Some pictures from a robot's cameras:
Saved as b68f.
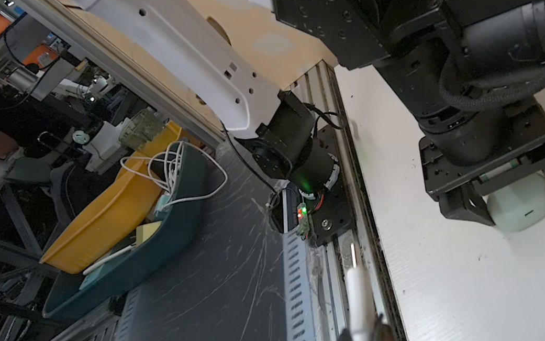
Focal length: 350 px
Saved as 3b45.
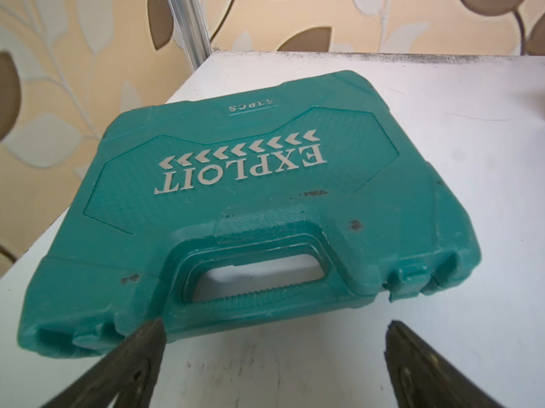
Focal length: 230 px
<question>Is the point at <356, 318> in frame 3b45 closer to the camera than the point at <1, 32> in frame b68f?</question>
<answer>yes</answer>
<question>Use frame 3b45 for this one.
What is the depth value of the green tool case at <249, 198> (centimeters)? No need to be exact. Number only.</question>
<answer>15</answer>
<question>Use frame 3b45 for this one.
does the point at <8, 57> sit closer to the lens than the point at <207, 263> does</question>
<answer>no</answer>
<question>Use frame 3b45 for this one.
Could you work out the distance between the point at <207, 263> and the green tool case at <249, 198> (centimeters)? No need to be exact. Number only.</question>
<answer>5</answer>
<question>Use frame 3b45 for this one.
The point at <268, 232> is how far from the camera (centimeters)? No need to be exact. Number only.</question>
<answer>14</answer>
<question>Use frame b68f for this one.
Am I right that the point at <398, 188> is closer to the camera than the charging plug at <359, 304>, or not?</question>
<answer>no</answer>
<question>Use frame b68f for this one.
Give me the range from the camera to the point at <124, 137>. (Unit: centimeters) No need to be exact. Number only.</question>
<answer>92</answer>
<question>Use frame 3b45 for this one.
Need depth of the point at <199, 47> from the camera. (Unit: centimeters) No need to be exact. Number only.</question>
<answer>41</answer>
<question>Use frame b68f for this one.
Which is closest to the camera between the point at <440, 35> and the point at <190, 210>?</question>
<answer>point at <440, 35></answer>
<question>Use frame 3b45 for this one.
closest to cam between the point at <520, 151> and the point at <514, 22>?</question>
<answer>point at <520, 151></answer>
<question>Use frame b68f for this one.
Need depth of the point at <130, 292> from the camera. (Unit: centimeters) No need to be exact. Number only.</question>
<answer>76</answer>
